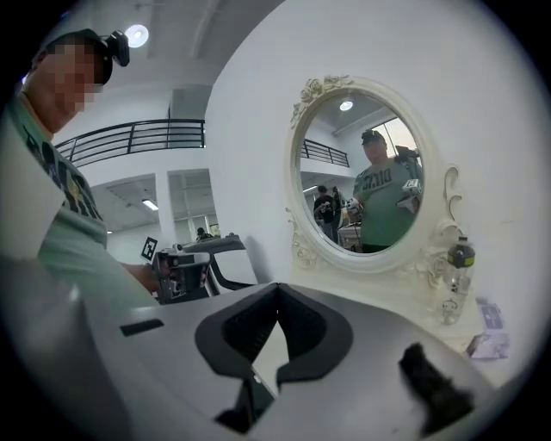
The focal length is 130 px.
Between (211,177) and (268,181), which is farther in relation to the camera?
(211,177)

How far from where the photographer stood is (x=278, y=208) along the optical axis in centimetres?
71.1

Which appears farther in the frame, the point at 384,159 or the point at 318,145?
the point at 318,145

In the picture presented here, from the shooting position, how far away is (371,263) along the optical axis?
0.352m

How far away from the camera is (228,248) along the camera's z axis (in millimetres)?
819

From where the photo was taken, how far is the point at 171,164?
1.843m

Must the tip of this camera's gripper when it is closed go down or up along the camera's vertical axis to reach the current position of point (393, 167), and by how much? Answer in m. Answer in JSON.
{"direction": "up", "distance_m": 0.205}

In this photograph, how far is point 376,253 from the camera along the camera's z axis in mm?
357

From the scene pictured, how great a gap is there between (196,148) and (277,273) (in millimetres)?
2725

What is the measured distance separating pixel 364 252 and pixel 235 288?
2.494 feet

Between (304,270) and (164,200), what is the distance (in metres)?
2.414

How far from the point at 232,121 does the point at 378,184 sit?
4.473ft

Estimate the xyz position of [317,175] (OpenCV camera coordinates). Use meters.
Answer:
(0.153, -0.186, 0.499)

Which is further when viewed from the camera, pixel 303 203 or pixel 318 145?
pixel 303 203

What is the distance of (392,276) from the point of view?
300 mm

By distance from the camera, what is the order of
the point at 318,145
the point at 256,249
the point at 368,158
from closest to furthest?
1. the point at 368,158
2. the point at 318,145
3. the point at 256,249

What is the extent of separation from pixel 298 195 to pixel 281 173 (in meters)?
0.149

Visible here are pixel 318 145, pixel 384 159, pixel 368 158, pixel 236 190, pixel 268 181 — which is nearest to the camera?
pixel 384 159

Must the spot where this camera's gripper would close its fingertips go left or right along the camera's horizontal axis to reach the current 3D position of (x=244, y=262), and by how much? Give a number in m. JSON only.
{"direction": "left", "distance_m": 0.240}

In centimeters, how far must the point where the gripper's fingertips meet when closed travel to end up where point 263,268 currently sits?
98.1

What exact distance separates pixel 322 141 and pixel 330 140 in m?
0.034

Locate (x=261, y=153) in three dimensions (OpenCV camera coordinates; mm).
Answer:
(-110, -418, 747)

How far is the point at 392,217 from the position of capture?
1.023ft

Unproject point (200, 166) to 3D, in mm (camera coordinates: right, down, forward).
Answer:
(-1491, -1035, 2139)

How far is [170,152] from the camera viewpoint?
1.843 metres

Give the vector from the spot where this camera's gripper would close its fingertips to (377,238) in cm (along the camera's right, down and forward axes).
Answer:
(31.9, 0.0, 24.9)

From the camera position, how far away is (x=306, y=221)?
56.2 centimetres
